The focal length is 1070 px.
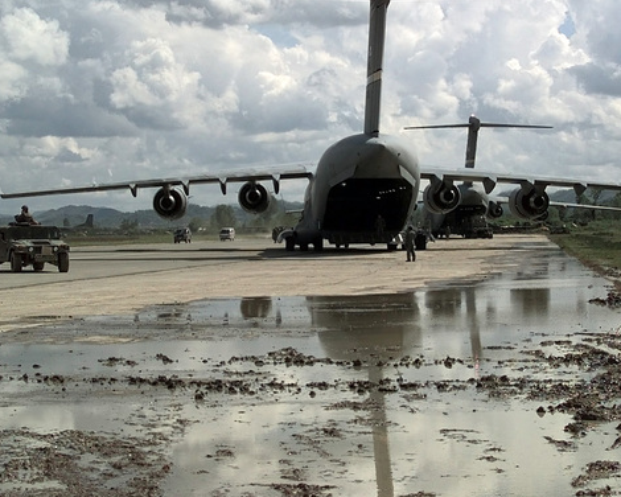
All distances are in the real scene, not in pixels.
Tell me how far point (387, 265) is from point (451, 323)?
21.3m

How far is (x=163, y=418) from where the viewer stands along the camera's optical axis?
852 cm

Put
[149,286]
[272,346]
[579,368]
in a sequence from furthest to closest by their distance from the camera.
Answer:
[149,286] > [272,346] > [579,368]

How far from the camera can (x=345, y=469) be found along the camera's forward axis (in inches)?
262

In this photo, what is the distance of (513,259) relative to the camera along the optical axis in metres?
42.1

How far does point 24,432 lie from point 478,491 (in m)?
3.57

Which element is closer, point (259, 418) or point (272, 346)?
point (259, 418)

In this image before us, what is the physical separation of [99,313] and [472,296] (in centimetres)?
752

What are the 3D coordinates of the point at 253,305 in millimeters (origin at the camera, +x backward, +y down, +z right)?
(-19987, 1074, -1074)

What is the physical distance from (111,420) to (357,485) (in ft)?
9.27

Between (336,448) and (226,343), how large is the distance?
6.64 metres

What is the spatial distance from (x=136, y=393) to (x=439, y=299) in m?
11.8

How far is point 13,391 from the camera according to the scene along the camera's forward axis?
9885 mm

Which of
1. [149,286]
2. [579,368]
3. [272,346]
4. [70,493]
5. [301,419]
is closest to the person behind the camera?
[70,493]

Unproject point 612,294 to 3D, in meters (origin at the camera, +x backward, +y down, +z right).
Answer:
(-21.02, 0.90, 5.99)

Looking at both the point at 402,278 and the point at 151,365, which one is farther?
the point at 402,278

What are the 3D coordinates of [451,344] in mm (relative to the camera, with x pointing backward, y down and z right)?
(-13303, 1197, 1759)

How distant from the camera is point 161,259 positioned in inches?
1786

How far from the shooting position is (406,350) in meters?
12.7

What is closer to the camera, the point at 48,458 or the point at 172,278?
the point at 48,458

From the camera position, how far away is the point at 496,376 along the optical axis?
34.2 ft

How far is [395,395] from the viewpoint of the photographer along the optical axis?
30.9 feet

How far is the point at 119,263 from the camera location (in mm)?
41701
